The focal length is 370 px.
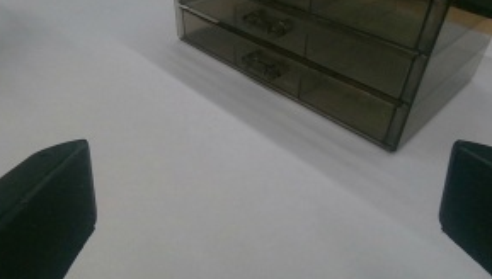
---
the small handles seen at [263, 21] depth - 0.270 m
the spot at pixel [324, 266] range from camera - 0.181 m
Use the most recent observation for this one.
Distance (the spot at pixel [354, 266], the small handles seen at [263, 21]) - 0.177 m
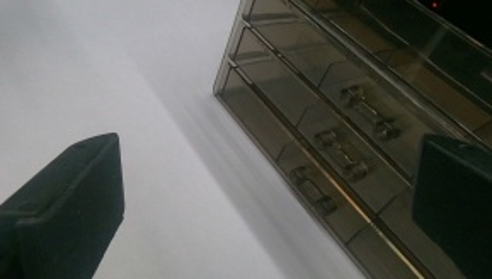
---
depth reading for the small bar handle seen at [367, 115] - 0.191 m
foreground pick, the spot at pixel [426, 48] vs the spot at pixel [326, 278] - the spot at pixel [326, 278]
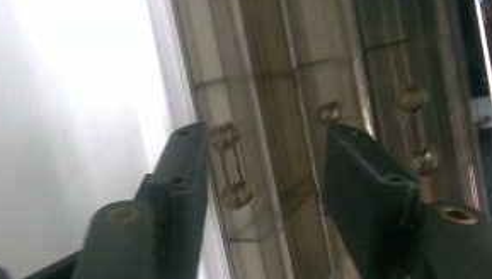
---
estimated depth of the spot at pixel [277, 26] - 0.167 m
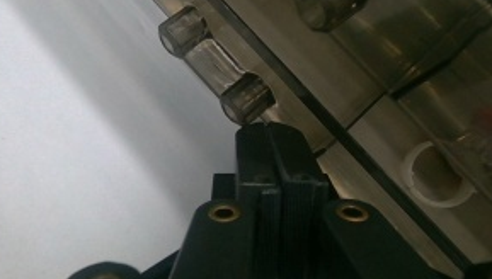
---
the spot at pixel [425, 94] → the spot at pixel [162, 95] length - 0.072 m
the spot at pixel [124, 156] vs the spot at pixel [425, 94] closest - the spot at pixel [425, 94]
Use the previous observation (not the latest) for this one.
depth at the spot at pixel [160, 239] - 0.070 m
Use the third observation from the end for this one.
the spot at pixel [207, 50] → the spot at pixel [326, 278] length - 0.222 m
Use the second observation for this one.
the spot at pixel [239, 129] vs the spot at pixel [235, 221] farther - the spot at pixel [239, 129]
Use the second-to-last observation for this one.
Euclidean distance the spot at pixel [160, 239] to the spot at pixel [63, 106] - 0.064 m
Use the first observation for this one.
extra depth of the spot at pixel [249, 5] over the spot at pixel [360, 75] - 0.040 m
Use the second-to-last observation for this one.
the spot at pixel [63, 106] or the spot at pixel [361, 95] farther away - the spot at pixel [361, 95]
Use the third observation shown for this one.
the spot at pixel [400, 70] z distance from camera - 0.152 m
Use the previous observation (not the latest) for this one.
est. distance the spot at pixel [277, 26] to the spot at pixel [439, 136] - 0.082 m
